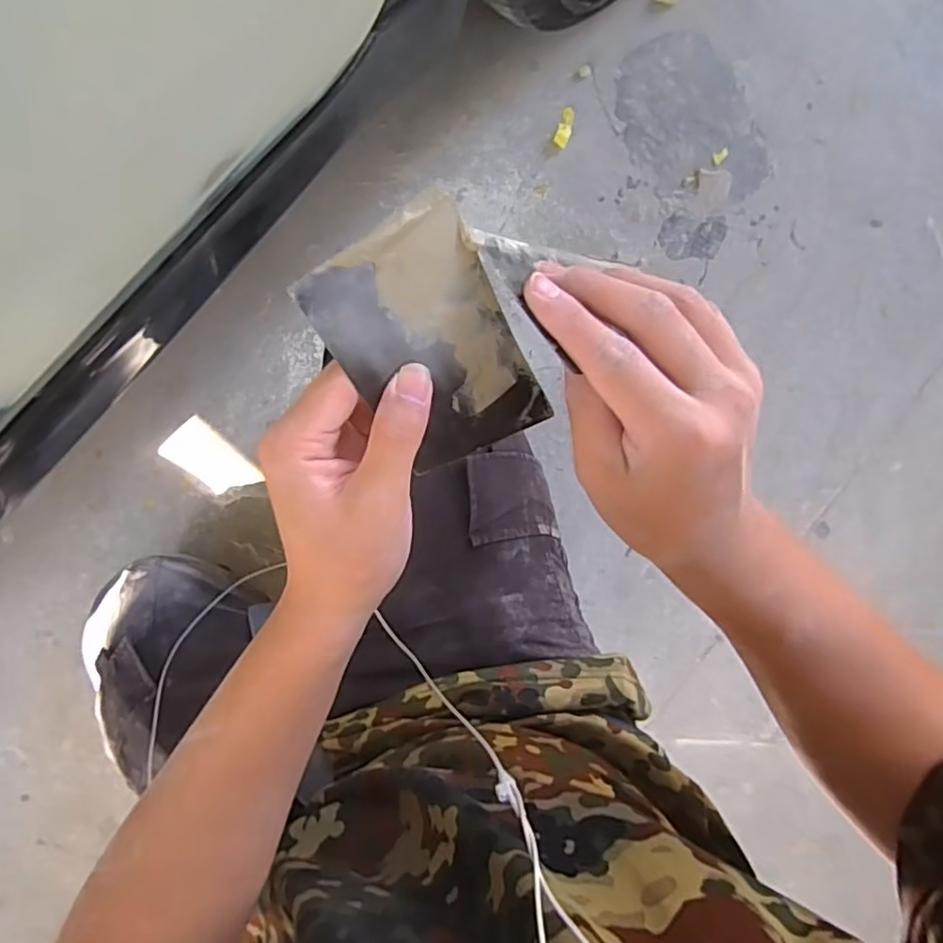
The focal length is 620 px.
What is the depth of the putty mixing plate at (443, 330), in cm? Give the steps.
Endpoints: (367, 237), (473, 454)
True size ≈ 10.6 cm
Size in the image = sqrt((473 - 367)^2 + (454 - 237)^2) = 242 px
Distance = focal length * true size / size in the image = 620 * 10.6 / 242 = 27.2 cm
